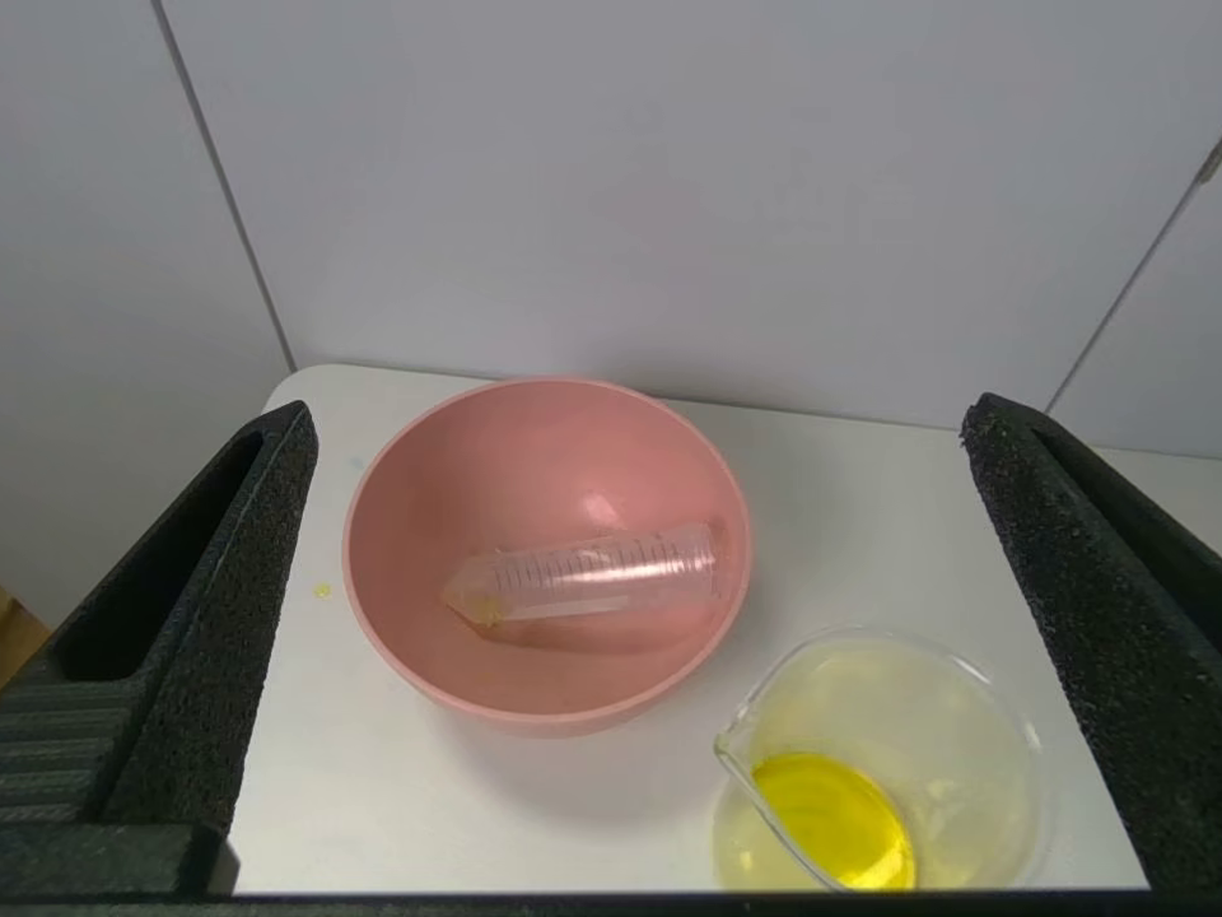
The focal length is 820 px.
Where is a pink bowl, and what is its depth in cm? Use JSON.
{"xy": [550, 460], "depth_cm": 36.8}
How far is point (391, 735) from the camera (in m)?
0.34
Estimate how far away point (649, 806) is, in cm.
31.8
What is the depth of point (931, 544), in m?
0.39
